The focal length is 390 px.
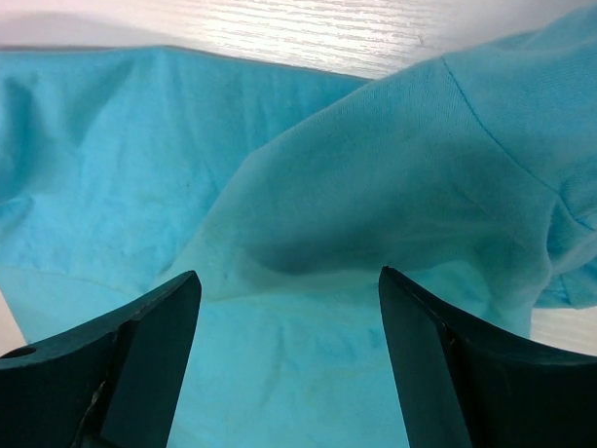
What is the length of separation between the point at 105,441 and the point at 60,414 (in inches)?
0.74

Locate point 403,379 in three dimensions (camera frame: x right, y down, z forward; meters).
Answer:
(0.032, 0.047, 0.115)

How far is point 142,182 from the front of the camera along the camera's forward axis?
210 millimetres

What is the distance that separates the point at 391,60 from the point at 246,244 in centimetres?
8.9

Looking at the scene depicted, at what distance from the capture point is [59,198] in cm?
24.0

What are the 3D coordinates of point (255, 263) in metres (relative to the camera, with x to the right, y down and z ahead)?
(-0.018, 0.017, 0.163)

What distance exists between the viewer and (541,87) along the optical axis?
0.088m

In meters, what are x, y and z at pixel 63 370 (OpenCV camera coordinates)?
(-0.040, 0.025, 0.066)

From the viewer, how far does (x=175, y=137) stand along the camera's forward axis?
18.7 cm

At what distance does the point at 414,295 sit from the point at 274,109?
0.317 ft

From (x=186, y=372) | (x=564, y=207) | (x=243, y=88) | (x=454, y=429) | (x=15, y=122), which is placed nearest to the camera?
(x=454, y=429)

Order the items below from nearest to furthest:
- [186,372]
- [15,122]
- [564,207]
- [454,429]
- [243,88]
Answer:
[454,429] < [564,207] < [243,88] < [15,122] < [186,372]

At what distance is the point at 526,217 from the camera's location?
100 mm

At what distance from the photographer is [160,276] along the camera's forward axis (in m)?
0.231

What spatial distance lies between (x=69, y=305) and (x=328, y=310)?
0.229m

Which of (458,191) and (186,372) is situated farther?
(186,372)

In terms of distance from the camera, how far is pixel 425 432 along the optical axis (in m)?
0.095

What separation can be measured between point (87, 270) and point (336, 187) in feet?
0.646

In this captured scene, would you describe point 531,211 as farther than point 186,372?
No

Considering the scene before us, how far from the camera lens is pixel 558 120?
0.288 ft

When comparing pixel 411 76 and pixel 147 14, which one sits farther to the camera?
pixel 147 14

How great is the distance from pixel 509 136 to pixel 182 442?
36.9 centimetres

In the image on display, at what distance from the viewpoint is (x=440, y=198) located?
4.27 inches
